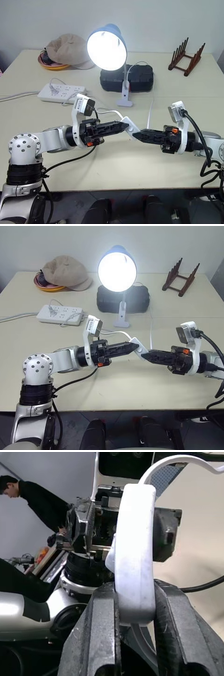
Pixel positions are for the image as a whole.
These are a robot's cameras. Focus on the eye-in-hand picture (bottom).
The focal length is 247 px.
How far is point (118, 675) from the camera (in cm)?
6.0
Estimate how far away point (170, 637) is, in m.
0.068
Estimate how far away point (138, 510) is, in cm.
9.3
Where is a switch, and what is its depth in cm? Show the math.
Pixel: (134, 550)
Endpoints: (114, 553), (152, 553)
Apparent size = 152 - 114 = 38 px
Actual size: about 1.3 cm
Distance from the camera = focal length * actual size / apparent size = 247 * 1.3 / 38 = 8.5 cm
